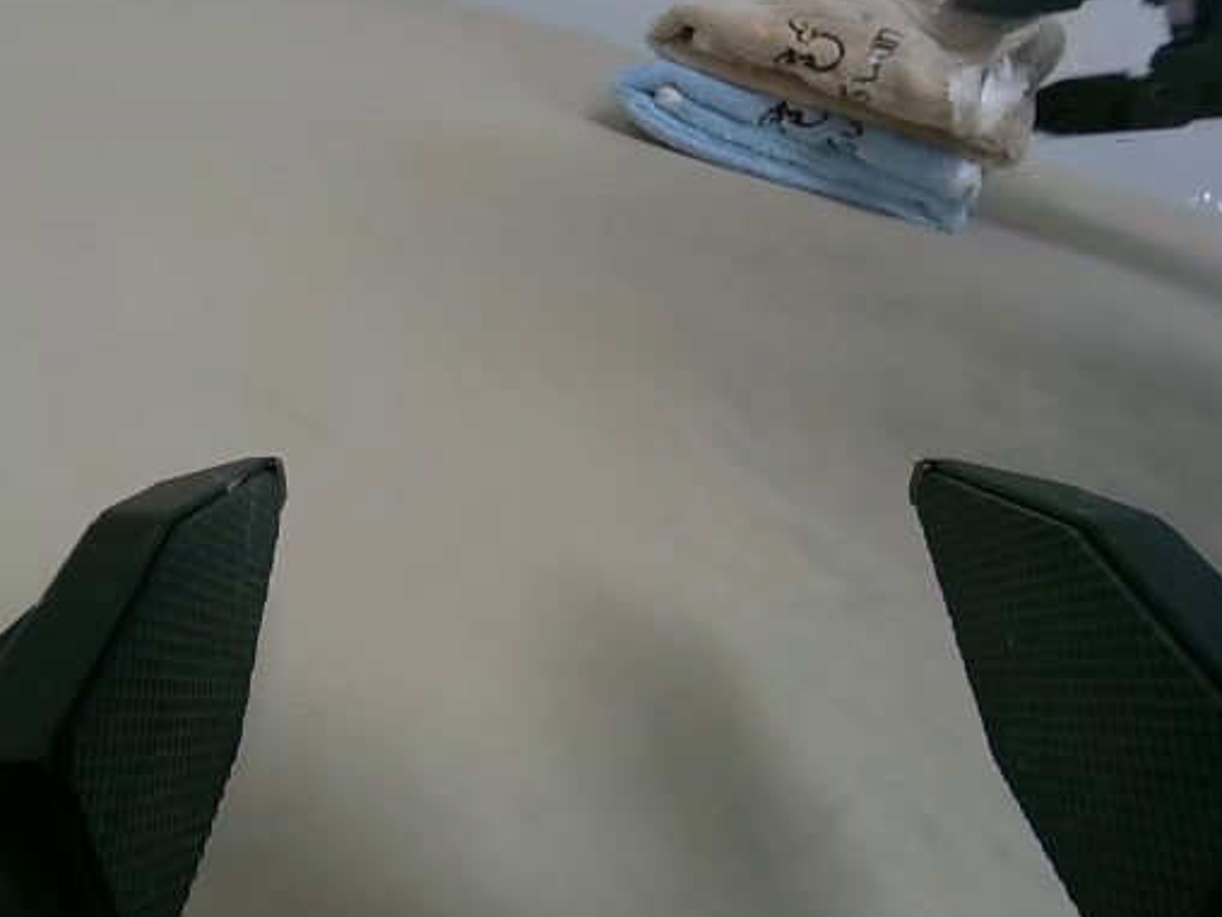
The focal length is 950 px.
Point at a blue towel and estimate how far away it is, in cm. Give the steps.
Pixel: (814, 150)
Edge pixels: (617, 89), (973, 200)
Size in pixels = sqrt((973 - 617)^2 + (200 - 89)^2) = 373 px
Physical size ≈ 15.1 cm
Depth = focal length * physical size / size in pixels = 950 * 15.1 / 373 = 38.5 cm
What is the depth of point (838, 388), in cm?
22.9
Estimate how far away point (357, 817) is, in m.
0.105
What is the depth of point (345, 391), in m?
0.185
